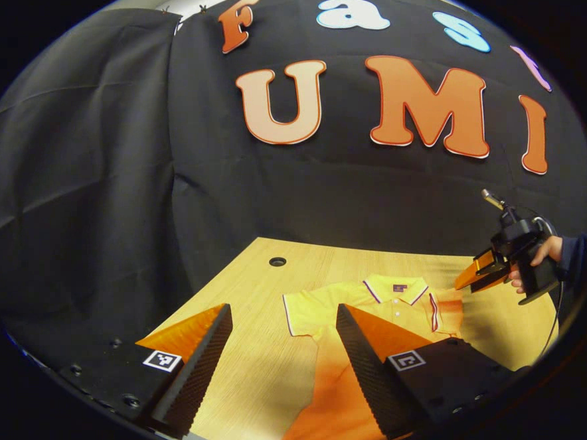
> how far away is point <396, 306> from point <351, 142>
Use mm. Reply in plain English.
Going straight from point <351, 142> to point <396, 306> covers 518 millimeters.
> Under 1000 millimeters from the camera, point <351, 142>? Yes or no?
Yes
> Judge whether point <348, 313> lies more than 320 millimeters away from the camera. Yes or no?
No
